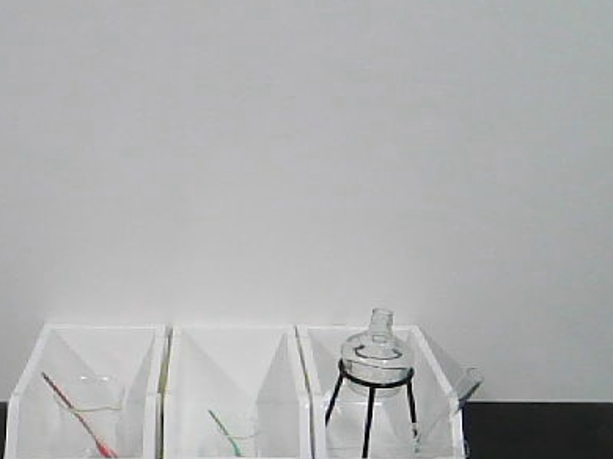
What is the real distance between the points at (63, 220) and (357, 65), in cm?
38.1
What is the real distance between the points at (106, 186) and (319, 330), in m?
0.317
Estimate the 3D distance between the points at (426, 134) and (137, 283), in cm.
38.5
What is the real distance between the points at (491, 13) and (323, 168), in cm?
24.2
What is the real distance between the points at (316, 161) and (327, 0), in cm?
17.1
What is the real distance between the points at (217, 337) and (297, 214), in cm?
18.4
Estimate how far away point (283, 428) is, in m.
0.961
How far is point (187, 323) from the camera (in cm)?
97.9
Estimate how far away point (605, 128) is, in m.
0.883
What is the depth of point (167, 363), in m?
0.915
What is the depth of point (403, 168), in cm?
90.2
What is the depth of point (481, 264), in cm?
94.9
